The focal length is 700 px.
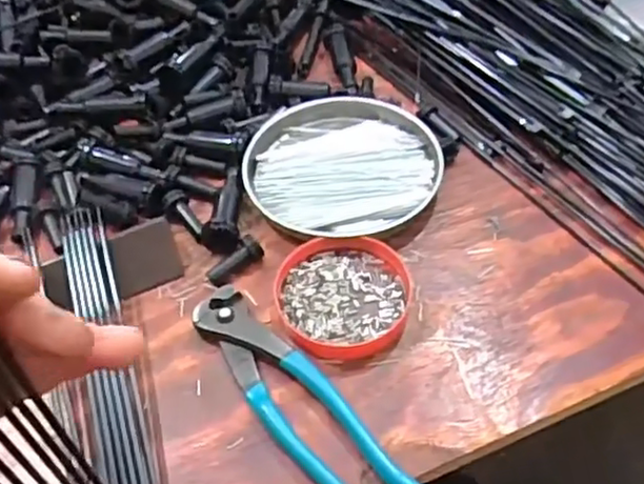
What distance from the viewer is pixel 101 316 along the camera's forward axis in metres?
0.407

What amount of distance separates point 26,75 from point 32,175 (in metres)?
0.112

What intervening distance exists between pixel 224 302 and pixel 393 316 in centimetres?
10.0

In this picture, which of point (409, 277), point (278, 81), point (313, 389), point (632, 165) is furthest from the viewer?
point (278, 81)

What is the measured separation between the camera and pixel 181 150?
1.642ft

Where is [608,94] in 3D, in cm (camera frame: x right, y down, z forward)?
(20.6, -10.6, 50.3)

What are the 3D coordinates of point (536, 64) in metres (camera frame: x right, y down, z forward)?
(0.161, -0.133, 0.526)

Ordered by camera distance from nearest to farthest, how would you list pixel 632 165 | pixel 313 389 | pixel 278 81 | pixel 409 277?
pixel 313 389, pixel 409 277, pixel 632 165, pixel 278 81

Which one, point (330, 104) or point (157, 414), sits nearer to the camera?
point (157, 414)

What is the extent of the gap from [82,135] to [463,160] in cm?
27.8

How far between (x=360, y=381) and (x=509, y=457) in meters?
0.750

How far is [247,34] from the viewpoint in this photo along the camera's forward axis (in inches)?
23.24

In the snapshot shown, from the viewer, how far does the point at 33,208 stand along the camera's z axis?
474mm

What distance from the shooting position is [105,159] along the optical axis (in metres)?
0.498

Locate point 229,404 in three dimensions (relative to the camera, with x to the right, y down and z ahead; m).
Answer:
(-0.051, 0.090, 0.390)

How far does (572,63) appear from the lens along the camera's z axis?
518 millimetres

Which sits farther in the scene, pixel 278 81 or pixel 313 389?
pixel 278 81

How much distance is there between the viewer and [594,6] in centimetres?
56.8

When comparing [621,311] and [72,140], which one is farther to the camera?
[72,140]

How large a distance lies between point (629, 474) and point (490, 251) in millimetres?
807

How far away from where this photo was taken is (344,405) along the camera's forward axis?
37.2cm

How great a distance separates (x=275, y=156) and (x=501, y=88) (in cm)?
17.7

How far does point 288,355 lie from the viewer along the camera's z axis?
0.392m
